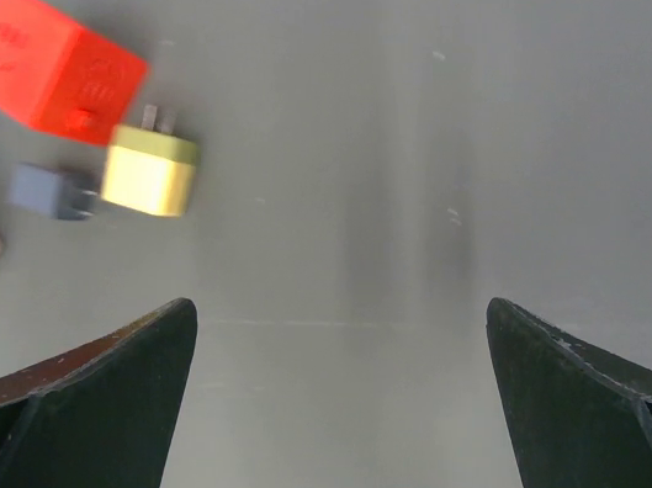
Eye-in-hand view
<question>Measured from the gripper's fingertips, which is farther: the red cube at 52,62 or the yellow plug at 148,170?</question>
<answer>The red cube</answer>
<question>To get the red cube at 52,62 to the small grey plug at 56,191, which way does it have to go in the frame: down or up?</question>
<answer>Down</answer>
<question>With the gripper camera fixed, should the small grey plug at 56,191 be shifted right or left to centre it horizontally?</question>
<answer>Right</answer>
